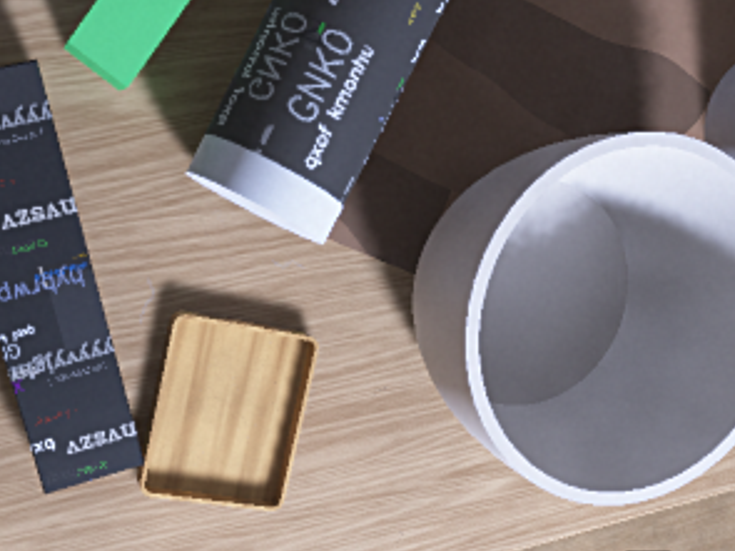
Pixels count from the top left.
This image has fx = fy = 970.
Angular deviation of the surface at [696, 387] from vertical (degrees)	6°
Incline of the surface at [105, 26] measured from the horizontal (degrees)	0°
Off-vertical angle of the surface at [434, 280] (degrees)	9°
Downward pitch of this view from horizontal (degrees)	67°
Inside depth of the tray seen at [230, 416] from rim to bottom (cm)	0.8 cm
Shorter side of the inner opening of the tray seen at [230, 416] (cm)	5.8 cm
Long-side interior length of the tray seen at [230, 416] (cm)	7.2 cm
